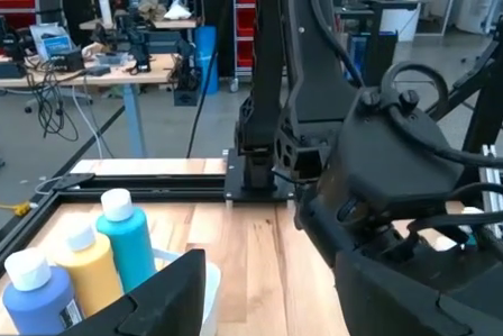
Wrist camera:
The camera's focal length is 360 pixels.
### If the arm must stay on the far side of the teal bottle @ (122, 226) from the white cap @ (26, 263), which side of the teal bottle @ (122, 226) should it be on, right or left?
Right

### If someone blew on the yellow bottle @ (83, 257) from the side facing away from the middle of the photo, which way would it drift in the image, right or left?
Right

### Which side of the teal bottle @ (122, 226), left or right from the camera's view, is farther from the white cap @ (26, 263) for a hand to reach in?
Right

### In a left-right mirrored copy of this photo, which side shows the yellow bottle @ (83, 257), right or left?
Right

